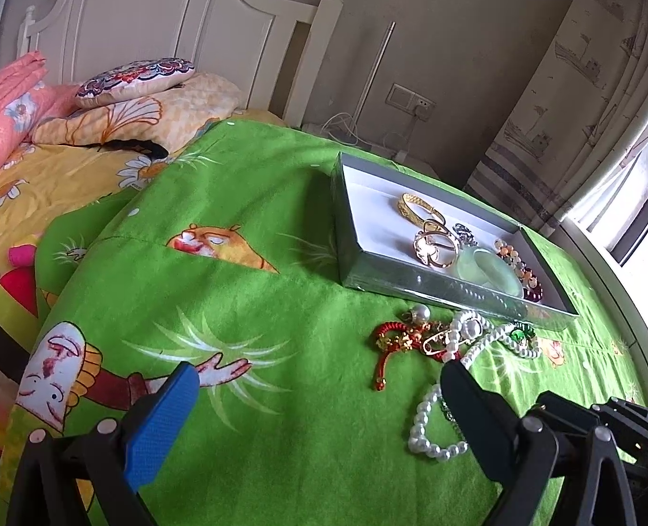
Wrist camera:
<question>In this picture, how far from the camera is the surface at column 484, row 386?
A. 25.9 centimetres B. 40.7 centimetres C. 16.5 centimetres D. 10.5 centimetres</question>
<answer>C</answer>
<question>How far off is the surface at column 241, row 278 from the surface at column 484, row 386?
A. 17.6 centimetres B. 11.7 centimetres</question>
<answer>A</answer>
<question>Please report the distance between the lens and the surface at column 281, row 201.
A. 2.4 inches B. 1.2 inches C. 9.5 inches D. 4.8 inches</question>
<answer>C</answer>
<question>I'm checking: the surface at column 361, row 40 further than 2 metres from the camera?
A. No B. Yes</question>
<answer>A</answer>
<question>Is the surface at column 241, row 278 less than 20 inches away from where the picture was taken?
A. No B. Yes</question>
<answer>B</answer>
